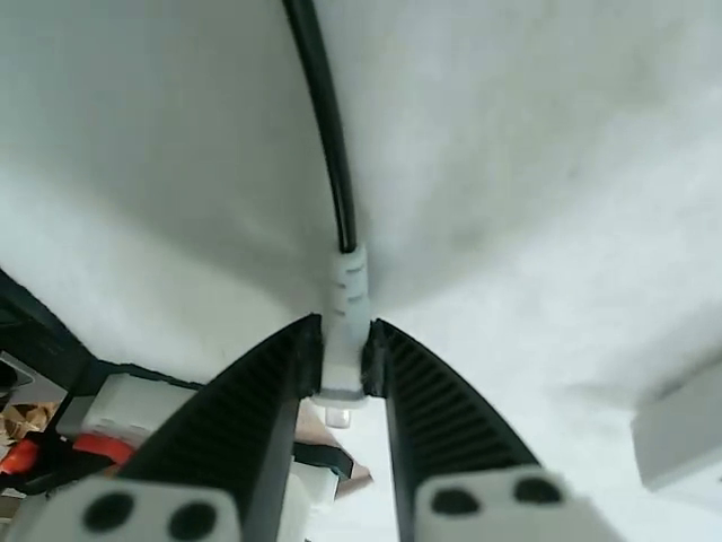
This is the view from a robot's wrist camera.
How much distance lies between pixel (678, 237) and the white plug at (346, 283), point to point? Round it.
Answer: Roughly 6 cm in a straight line.
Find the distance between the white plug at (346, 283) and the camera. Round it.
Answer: Roughly 11 cm from the viewpoint.
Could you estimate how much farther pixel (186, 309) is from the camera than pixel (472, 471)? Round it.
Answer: Around 6 cm, I think.
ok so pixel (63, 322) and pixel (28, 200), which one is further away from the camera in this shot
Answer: Pixel (63, 322) is more distant.
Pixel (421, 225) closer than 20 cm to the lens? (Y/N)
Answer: Y
